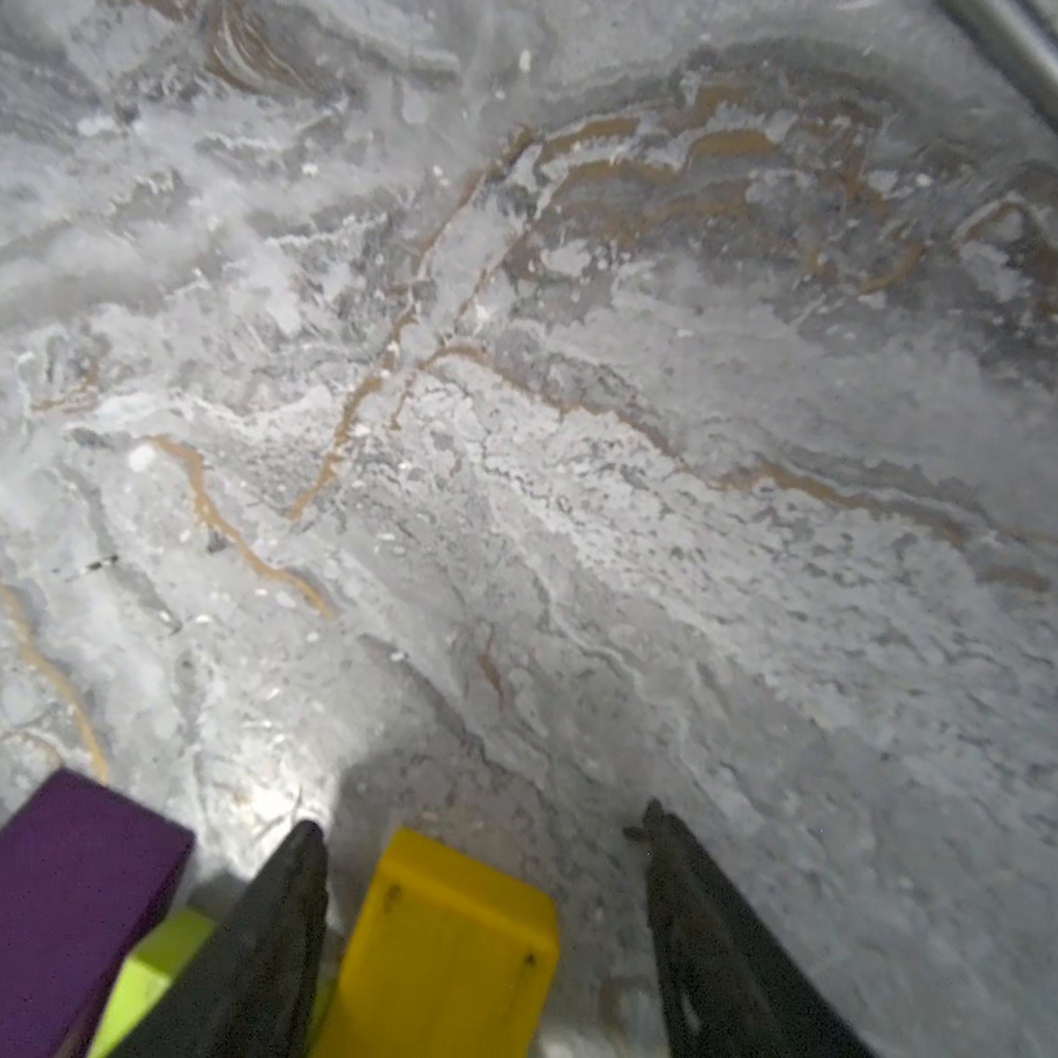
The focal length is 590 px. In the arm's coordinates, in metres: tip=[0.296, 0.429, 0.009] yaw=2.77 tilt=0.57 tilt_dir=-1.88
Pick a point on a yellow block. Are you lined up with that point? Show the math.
Yellow block: pixel (448, 944)
Going straight down, the gripper lands at: (492, 854)
Error right in the picture ≈ -0.005 m
Error up in the picture ≈ -0.006 m
Picture right, in the arm's axes = (cos(yaw), sin(yaw)) = (cos(2.77), sin(2.77)) = (-0.932, 0.363)
Picture up, in the arm's axes = (-sin(yaw), cos(yaw)) = (-0.363, -0.932)
Move = error right * picture right + error up * picture up = -0.005 * (-0.932, 0.363) + (-0.006) * (-0.363, -0.932) = (0.007, 0.004) m
Target = tip + move = (0.296, 0.429) + (0.007, 0.004) = (0.303, 0.433) m
Length of the move = sqrt(0.007^2 + 0.004^2) = 0.008 m
Lined up (within 0.02 m)? 0.008 < 0.02, so yes
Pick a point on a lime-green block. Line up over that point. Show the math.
Lime-green block: pixel (145, 972)
Going straight down, the gripper lands at: (492, 854)
Error right in the picture ≈ -0.048 m
Error up in the picture ≈ -0.011 m
Picture right, in the arm's axes = (cos(yaw), sin(yaw)) = (cos(2.77), sin(2.77)) = (-0.932, 0.363)
Picture up, in the arm's axes = (-sin(yaw), cos(yaw)) = (-0.363, -0.932)
Move = error right * picture right + error up * picture up = -0.048 * (-0.932, 0.363) + (-0.011) * (-0.363, -0.932) = (0.049, -0.007) m
Target = tip + move = (0.296, 0.429) + (0.049, -0.007) = (0.345, 0.422) m
Length of the move = sqrt(0.049^2 + (-0.007)^2) = 0.049 m
Lined up before the move (within 0.02 m)? 0.049 >= 0.02, so no
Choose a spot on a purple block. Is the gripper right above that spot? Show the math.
Purple block: pixel (18, 926)
Going straight down, the gripper lands at: (492, 854)
Error right in the picture ≈ -0.067 m
Error up in the picture ≈ -0.006 m
Picture right, in the arm's axes = (cos(yaw), sin(yaw)) = (cos(2.77), sin(2.77)) = (-0.932, 0.363)
Picture up, in the arm's axes = (-sin(yaw), cos(yaw)) = (-0.363, -0.932)
Move = error right * picture right + error up * picture up = -0.067 * (-0.932, 0.363) + (-0.006) * (-0.363, -0.932) = (0.065, -0.019) m
Target = tip + move = (0.296, 0.429) + (0.065, -0.019) = (0.361, 0.410) m
Length of the move = sqrt(0.065^2 + (-0.019)^2) = 0.068 m
Lined up (within 0.02 m)? 0.068 >= 0.02, so no
